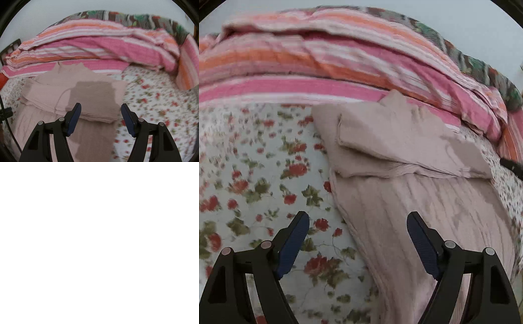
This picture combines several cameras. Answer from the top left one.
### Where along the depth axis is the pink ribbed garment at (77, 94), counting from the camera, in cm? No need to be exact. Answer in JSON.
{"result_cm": 21}

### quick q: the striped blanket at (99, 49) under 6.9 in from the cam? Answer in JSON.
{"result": false}

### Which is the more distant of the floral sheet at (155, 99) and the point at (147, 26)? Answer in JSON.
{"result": "point at (147, 26)"}

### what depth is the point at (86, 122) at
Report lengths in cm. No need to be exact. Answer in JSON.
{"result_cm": 16}

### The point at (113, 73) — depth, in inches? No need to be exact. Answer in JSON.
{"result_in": 12}

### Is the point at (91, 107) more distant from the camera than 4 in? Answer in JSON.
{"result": true}

